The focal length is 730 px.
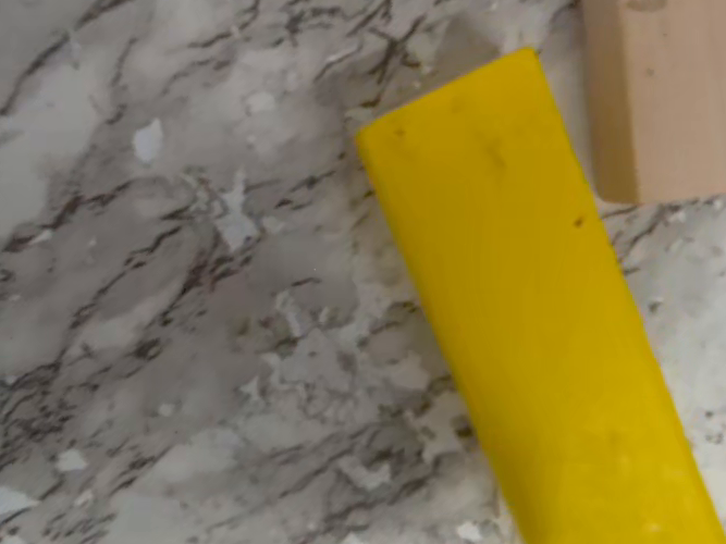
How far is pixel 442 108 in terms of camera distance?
0.354ft

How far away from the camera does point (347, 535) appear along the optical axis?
0.137 metres

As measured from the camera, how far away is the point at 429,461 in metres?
0.136

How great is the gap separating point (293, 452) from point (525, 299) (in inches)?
1.97

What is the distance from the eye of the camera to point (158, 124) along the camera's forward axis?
0.405 ft

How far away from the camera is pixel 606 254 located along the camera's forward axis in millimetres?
112

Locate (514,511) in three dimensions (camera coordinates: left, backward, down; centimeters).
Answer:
(-2.3, -11.7, 3.4)

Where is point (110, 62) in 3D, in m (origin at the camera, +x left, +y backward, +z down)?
(0.044, -0.121, -0.034)

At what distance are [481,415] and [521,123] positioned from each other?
0.041m

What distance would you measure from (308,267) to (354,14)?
4.2 centimetres

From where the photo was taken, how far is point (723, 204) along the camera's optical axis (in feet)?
0.441

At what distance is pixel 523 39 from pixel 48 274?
0.300 ft

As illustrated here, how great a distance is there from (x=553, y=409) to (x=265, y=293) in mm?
51

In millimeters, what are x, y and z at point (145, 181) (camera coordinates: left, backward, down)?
(38, -125, -15)

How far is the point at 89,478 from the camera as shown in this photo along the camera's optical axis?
0.429 ft

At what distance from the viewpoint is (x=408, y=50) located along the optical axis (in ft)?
0.412

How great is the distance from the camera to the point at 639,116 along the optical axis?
0.382ft

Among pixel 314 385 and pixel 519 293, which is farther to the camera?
pixel 314 385
